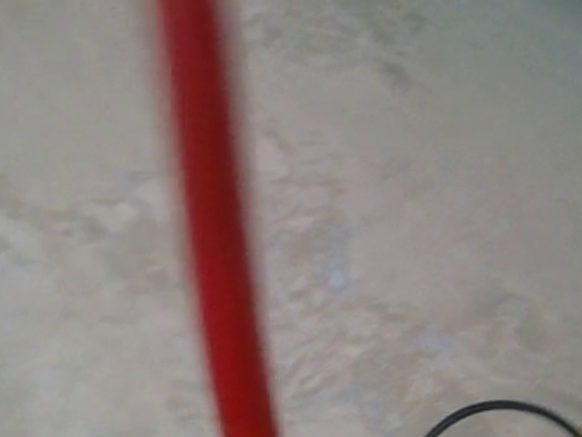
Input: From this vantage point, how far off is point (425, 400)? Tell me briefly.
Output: Point (425, 400) lies at roughly 26cm from the camera.
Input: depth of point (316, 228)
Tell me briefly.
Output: The estimated depth of point (316, 228) from the camera is 30cm.
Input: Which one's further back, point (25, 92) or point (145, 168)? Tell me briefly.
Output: Between point (145, 168) and point (25, 92), the one that lies farther from the camera is point (25, 92).
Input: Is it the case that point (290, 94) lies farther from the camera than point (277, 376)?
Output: Yes
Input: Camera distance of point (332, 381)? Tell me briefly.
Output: Point (332, 381) sits 27cm from the camera.
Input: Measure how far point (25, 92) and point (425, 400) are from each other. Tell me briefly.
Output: The distance of point (25, 92) from point (425, 400) is about 29cm.
